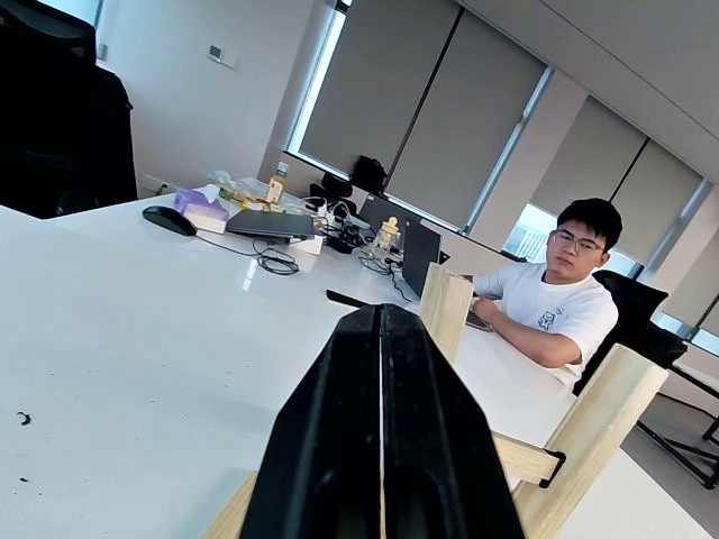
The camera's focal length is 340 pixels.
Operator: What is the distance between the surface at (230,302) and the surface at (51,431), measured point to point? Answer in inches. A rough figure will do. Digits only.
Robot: 12
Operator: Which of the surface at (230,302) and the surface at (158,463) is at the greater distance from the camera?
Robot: surface at (230,302)
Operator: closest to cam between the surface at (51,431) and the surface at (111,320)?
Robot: surface at (51,431)
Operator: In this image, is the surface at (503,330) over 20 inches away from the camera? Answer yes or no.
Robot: Yes.
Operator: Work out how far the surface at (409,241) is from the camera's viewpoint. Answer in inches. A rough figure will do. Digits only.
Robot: 48
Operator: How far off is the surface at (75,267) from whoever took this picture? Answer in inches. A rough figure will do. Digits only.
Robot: 17
